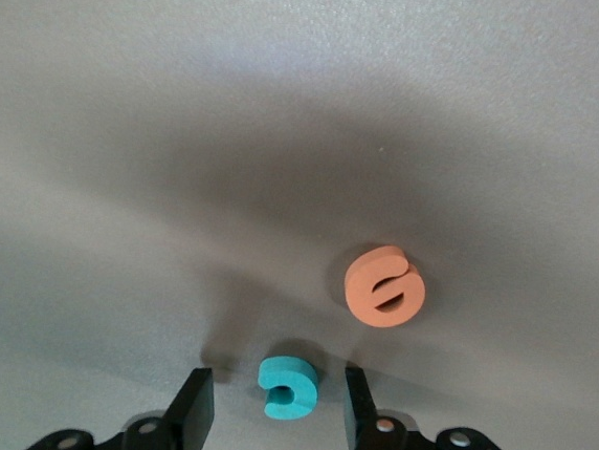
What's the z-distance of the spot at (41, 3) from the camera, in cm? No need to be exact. approximately 11 cm
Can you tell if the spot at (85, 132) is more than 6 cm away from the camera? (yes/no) yes
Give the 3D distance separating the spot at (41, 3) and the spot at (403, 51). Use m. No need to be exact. approximately 0.10 m
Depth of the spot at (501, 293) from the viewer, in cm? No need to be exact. approximately 14 cm
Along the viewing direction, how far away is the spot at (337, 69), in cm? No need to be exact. approximately 11 cm
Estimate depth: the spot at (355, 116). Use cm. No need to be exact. approximately 12 cm
